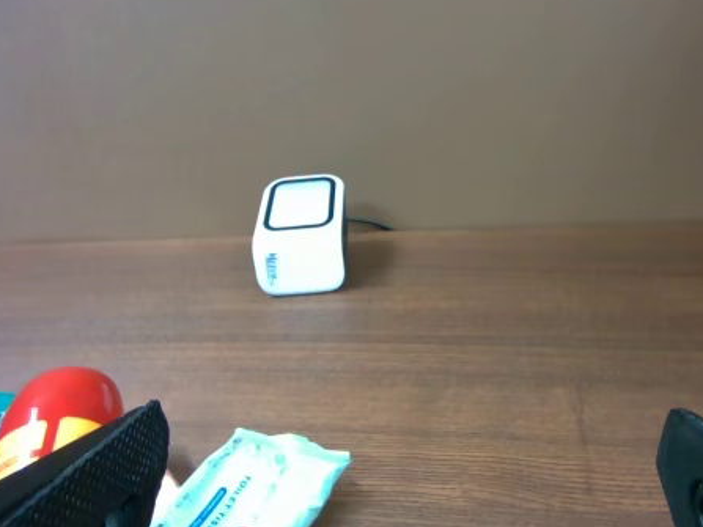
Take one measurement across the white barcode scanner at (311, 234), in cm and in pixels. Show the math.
Physical size ≈ 9.2 cm
Edge pixels: (254, 238), (347, 232)
Size in pixels = √((347 − 254)² + (238 − 232)²) = 93 px
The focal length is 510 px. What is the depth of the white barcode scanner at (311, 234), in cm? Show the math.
Depth = focal length × physical size / size in pixels = 510 × 9.2 / 93 = 50.5 cm
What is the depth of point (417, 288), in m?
0.51
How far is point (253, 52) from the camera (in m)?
0.57
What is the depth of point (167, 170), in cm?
64.0
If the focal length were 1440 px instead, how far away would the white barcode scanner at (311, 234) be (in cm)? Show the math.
Depth = focal length × physical size / size in pixels = 1440 × 9.2 / 93 = 142.5 cm
